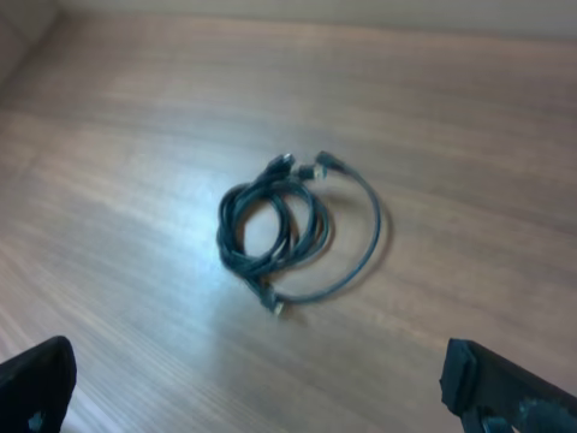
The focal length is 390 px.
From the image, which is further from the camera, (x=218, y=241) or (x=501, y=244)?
(x=218, y=241)

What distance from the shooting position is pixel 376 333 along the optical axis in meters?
0.385

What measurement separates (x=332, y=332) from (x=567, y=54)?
40.7 cm

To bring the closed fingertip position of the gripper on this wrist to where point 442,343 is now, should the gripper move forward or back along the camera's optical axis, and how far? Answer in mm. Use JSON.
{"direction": "forward", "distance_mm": 271}

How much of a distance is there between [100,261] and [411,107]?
0.453 meters

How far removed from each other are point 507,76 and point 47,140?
71.9 centimetres

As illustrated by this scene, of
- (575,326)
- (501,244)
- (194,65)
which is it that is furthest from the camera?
(194,65)

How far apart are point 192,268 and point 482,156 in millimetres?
354

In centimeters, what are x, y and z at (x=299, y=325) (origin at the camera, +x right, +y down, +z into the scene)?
(1.1, 11.4, 40.9)

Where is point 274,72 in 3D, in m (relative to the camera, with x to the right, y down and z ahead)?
(-0.021, -0.213, 0.577)

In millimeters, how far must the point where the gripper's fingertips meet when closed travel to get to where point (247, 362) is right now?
337

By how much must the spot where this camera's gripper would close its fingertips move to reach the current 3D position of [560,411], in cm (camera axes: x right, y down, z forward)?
(5.0, -0.3, -3.0)

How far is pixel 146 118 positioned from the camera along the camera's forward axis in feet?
2.027

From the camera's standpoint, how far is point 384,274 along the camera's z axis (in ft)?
1.336

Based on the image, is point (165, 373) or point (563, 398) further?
point (165, 373)

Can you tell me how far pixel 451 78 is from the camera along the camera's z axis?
19.08 inches

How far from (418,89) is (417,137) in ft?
0.236

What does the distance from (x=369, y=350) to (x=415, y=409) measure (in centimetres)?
6.2

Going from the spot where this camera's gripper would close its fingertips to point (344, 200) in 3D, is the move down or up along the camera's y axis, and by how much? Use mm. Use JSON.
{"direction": "up", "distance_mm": 53}

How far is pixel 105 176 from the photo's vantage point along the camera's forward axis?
0.589 meters

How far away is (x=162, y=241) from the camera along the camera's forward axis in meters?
0.504

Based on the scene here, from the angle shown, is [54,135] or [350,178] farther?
[54,135]

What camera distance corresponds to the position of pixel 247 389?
1.300 feet

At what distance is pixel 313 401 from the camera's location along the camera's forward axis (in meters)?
0.375

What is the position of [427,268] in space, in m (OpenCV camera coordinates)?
(0.138, 0.052, 0.398)

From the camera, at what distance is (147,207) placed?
21.12 inches

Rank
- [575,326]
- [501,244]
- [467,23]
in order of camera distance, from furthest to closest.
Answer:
[467,23] > [501,244] > [575,326]
